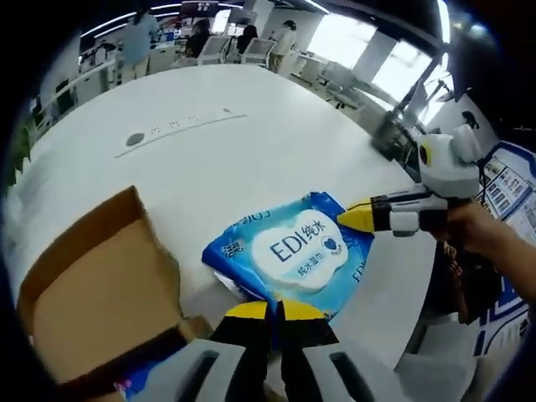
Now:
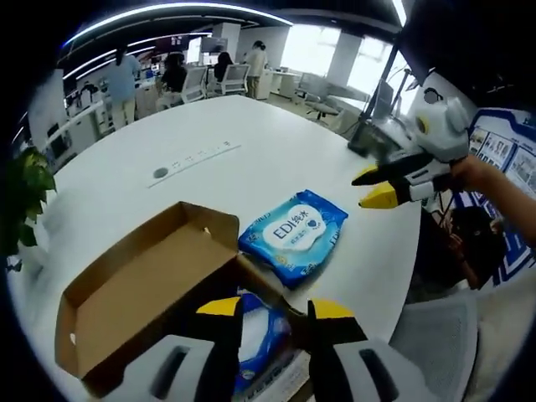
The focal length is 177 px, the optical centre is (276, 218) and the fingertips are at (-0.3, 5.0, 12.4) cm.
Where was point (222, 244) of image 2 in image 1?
[166, 291]
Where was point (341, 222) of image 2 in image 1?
[367, 248]
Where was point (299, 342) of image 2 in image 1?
out of view
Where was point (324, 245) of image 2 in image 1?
[345, 282]
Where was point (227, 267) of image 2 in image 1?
[166, 337]
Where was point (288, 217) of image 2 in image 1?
[296, 226]
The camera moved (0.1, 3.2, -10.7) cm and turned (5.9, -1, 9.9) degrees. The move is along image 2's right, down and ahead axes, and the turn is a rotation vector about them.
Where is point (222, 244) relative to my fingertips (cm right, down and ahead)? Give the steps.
Match in image 1: (166, 291)
Lens distortion: too large to triangulate
Depth by eye ≈ 19.9 cm
Right of the camera ≈ -6.3 cm
Down from the camera ≈ 3.0 cm
From the fingertips = (right, down, depth) − fingertips = (-6.3, 3.0, 19.9) − (-0.3, 5.0, 12.4) = (-6.0, -2.0, 7.5) cm
Between the fingers? no
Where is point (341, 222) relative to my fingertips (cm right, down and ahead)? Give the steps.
Match in image 1: (367, 248)
Lens distortion: too large to triangulate
Depth by eye ≈ 28.5 cm
Right of the camera ≈ 11.0 cm
Down from the camera ≈ 0.6 cm
From the fingertips = (right, down, depth) − fingertips = (11.0, 0.6, 28.5) − (-0.3, 5.0, 12.4) = (11.3, -4.4, 16.1) cm
Between the fingers? no
